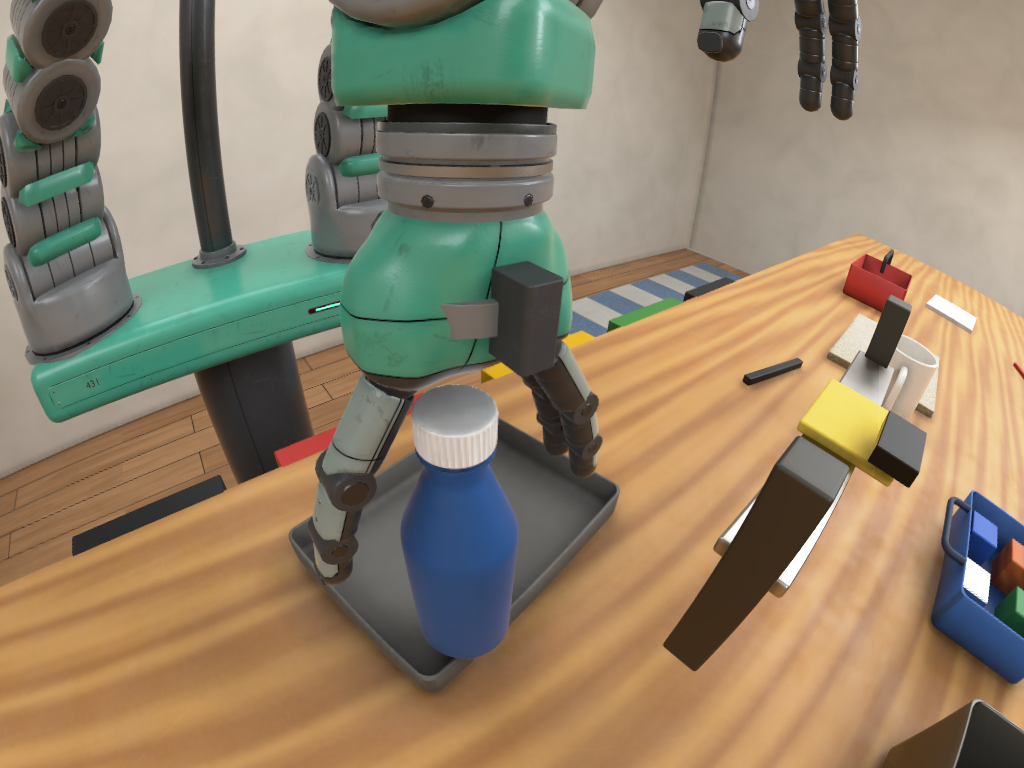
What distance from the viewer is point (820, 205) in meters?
2.716

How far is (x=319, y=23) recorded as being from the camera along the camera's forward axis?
1288 mm

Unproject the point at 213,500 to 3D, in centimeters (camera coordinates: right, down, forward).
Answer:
(-27.3, 10.7, 35.9)

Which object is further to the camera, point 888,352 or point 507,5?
point 888,352

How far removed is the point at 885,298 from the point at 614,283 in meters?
2.088

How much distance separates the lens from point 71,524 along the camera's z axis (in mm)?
1043

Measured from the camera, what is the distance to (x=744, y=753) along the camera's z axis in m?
0.207

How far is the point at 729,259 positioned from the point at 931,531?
3627 millimetres

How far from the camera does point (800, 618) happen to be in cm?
28.9

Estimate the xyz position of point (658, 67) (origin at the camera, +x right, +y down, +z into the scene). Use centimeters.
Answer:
(96.9, -209.4, 249.5)

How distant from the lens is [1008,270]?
5.628 ft

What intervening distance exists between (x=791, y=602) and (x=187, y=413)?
201.6 centimetres

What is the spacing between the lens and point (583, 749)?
0.220m

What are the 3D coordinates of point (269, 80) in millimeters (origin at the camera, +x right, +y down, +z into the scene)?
(-890, -1114, 1301)

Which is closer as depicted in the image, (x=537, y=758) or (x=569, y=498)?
(x=537, y=758)

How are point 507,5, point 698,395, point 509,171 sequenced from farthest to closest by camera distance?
point 698,395 > point 509,171 > point 507,5

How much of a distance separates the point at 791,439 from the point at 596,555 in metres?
0.297

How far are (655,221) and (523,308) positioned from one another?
3.522 m

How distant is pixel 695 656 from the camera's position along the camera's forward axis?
19.6 cm

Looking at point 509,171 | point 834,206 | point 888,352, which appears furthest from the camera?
point 834,206

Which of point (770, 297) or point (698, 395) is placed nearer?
point (698, 395)

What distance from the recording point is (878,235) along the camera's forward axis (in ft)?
8.010

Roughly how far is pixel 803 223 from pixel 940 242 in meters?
1.079
